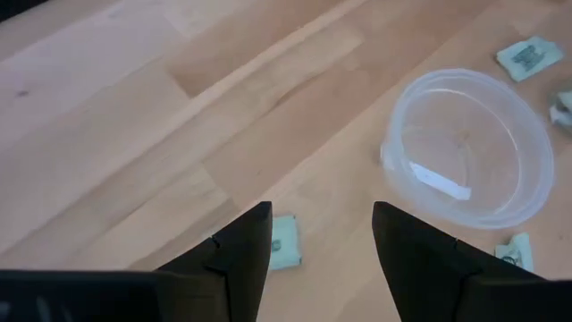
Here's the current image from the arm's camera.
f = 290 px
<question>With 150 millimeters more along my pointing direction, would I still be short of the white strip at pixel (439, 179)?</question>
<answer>no</answer>
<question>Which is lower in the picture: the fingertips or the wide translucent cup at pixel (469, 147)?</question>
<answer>the fingertips</answer>
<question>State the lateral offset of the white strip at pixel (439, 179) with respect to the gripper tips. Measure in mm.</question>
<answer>right: 108</answer>
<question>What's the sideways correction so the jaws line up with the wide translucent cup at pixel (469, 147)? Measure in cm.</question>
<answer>right: 14.1</answer>
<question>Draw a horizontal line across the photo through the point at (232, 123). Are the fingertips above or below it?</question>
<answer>below</answer>
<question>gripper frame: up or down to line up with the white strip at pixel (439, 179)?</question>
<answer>down</answer>
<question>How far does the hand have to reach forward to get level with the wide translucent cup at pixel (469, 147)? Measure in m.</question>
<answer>0.135</answer>
